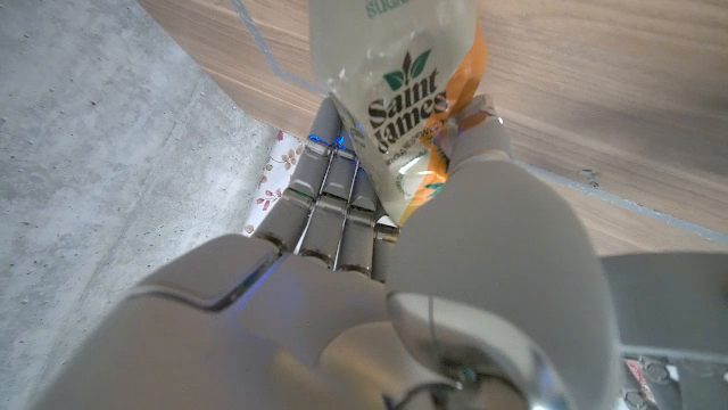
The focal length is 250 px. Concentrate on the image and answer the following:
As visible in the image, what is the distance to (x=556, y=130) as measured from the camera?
237 millimetres

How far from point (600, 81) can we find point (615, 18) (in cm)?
4.5

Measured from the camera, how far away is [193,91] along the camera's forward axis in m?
0.497

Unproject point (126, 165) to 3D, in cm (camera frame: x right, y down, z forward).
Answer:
(-41.9, -7.7, 43.8)

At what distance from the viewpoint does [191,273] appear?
61 millimetres

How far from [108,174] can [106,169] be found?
0.036 ft

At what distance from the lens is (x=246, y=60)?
0.383 metres

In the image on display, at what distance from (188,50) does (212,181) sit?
10.70 inches

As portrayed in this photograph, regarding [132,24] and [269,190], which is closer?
[132,24]

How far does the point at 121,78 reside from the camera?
1.263 ft

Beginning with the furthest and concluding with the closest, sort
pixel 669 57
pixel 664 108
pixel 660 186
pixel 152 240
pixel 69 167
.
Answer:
1. pixel 152 240
2. pixel 69 167
3. pixel 660 186
4. pixel 664 108
5. pixel 669 57

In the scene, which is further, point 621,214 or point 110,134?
point 110,134

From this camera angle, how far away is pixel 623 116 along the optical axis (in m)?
0.195

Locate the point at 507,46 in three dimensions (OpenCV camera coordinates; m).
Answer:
(0.102, -0.113, 0.184)

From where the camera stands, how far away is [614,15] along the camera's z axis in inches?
5.58

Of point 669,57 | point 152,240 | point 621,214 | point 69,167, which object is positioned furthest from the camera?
point 152,240

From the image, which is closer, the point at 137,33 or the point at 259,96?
the point at 137,33

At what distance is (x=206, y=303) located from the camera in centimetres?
5.5

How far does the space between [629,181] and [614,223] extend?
0.116 meters

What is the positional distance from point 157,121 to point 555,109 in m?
0.596

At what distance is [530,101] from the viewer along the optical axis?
0.220 metres

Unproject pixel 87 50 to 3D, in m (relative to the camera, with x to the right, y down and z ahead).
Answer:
(-0.380, -0.203, 0.341)

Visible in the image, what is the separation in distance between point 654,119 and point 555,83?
7.2 cm
